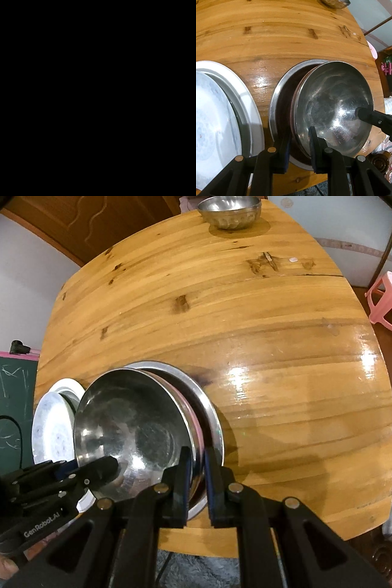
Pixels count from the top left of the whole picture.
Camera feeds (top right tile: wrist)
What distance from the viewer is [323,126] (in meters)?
0.139

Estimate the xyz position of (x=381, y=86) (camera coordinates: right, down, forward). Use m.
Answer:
(0.282, -0.041, 0.264)

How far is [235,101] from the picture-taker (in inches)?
5.06

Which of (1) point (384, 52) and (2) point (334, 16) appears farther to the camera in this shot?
(1) point (384, 52)

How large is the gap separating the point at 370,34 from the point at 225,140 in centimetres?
156.4

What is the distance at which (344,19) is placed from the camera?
263 mm

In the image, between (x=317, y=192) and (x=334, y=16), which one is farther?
(x=334, y=16)

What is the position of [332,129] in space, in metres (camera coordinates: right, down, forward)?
(0.054, 0.044, 0.140)

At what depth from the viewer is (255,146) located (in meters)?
0.128

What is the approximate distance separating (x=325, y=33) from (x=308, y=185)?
0.336m

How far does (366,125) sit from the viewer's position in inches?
5.14

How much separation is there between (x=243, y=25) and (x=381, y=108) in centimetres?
42.0

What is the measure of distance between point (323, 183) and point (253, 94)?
223mm

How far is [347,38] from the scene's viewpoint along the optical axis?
244 millimetres

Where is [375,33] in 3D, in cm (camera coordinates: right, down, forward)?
(100.0, -82.7, 86.6)

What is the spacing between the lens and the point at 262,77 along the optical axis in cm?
16.2

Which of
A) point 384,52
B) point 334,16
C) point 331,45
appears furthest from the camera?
point 384,52

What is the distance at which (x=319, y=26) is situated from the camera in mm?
217

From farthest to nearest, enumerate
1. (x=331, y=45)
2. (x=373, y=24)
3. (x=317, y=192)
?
(x=373, y=24) > (x=331, y=45) > (x=317, y=192)

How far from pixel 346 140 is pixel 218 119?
0.604 feet

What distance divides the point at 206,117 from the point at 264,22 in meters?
0.204

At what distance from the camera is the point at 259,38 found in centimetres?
17.0

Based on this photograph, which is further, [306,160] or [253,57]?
[253,57]
